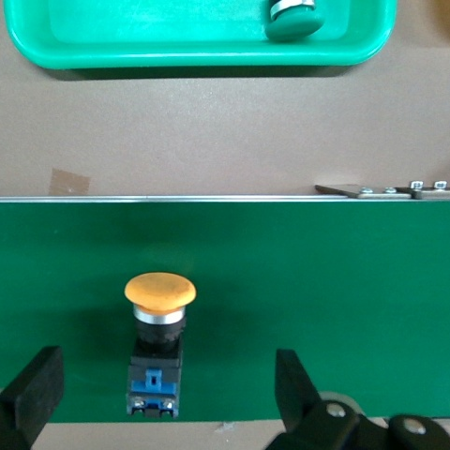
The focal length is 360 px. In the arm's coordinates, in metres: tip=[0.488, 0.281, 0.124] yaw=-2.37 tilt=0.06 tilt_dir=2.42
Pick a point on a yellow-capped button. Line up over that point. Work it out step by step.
Yellow-capped button: at (159, 292)
Spot straight below the gripper: (175, 332)
Error right in the image ≈ -0.008 m
Error up in the image ≈ 0.019 m
Image right, in the arm's axes = (cos(yaw), sin(yaw)) = (cos(-2.37), sin(-2.37)) = (-0.717, -0.697)
Image up, in the arm's axes = (-sin(yaw), cos(yaw)) = (0.697, -0.717)
Move = error right × image right + error up × image up = -0.008 × (-0.717, -0.697) + 0.019 × (0.697, -0.717) = (0.019, -0.008) m
New position = tip + move = (0.488, 0.281) + (0.019, -0.008) = (0.507, 0.273) m
Length of the move = √(0.019² + (-0.008)²) = 0.021 m
Lined up to begin with (within 0.02 m)? 0.021 ≥ 0.02, so no
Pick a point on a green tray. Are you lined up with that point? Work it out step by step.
Green tray: at (57, 33)
Spot straight below the gripper: (175, 332)
Error right in the image ≈ -0.083 m
Error up in the image ≈ 0.178 m
Image right, in the arm's axes = (cos(yaw), sin(yaw)) = (cos(-2.37), sin(-2.37)) = (-0.717, -0.697)
Image up, in the arm's axes = (-sin(yaw), cos(yaw)) = (0.697, -0.717)
Move = error right × image right + error up × image up = -0.083 × (-0.717, -0.697) + 0.178 × (0.697, -0.717) = (0.184, -0.070) m
New position = tip + move = (0.488, 0.281) + (0.184, -0.070) = (0.672, 0.211) m
Length of the move = √(0.184² + (-0.070)²) = 0.197 m
Lined up (within 0.02 m)? 0.197 ≥ 0.02, so no
